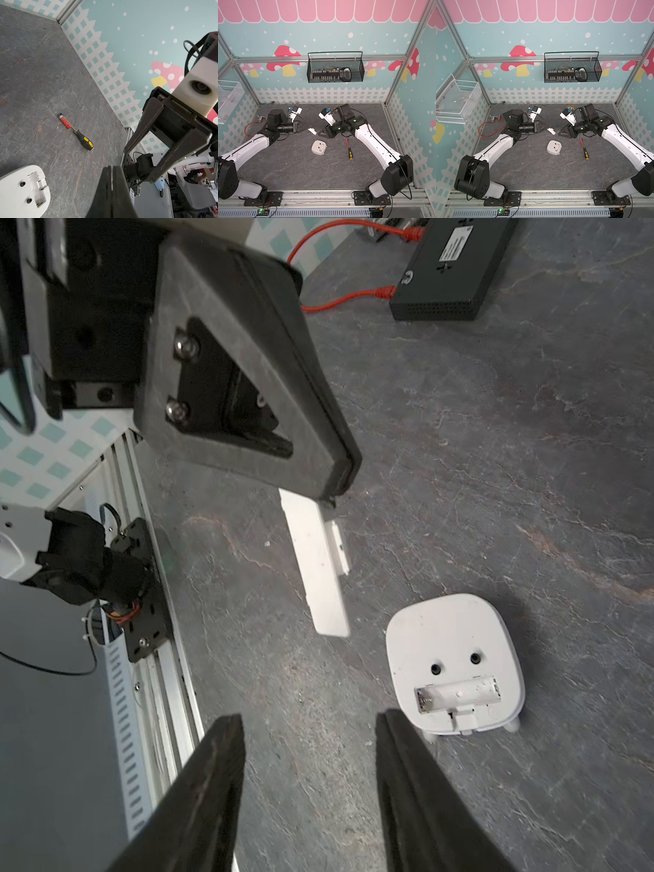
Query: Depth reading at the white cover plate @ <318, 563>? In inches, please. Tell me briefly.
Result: Looks like 4.8 in.
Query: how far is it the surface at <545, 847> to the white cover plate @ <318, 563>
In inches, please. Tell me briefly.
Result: 10.7 in
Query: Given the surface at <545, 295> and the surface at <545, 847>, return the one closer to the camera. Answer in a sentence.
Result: The surface at <545, 847> is closest.
